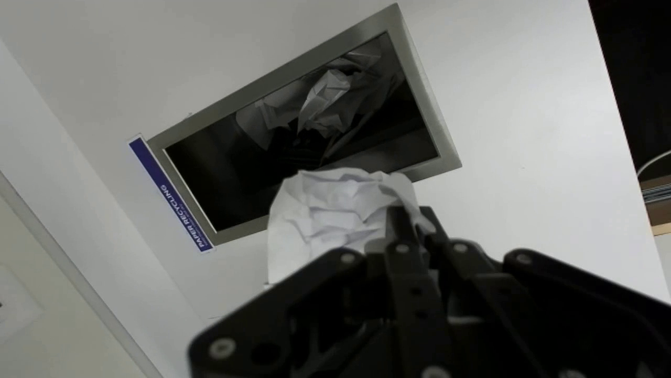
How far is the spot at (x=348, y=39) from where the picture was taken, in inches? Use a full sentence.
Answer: Measured from the camera, the spot at (x=348, y=39) is 14.2 in away.
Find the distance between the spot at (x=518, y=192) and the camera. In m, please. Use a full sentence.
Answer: Looking through the camera, the spot at (x=518, y=192) is about 0.374 m away.
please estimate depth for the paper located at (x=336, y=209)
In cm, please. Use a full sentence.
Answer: The paper located at (x=336, y=209) has a depth from the camera of 18.5 cm.
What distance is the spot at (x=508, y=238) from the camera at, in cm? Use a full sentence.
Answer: In camera coordinates, the spot at (x=508, y=238) has a depth of 39.8 cm.
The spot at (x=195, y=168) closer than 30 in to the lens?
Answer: yes
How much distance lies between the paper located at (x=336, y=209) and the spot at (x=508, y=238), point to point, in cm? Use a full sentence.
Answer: A string stretched from the paper located at (x=336, y=209) to the spot at (x=508, y=238) would measure 27.9 cm.
